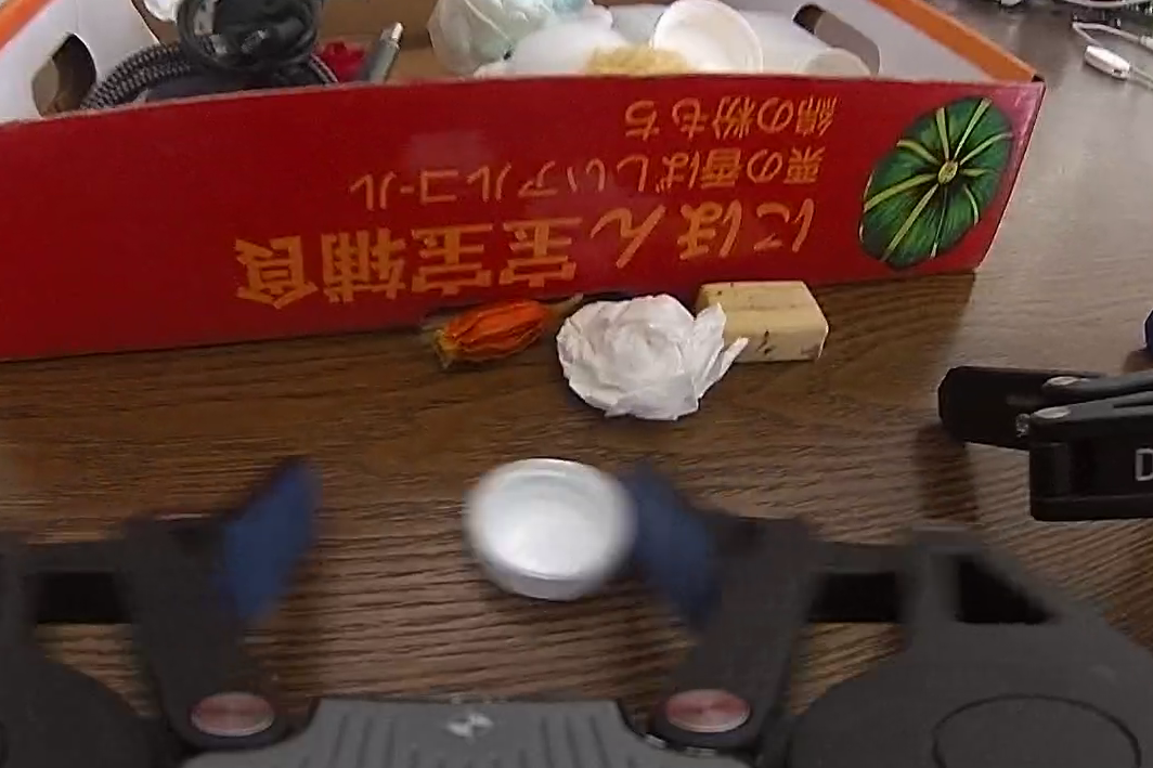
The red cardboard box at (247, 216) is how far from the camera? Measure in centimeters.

18.2cm

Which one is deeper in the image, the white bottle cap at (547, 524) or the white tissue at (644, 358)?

the white tissue

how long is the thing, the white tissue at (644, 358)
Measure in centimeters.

4.3cm

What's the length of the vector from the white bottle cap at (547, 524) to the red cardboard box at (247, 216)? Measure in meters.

0.096m

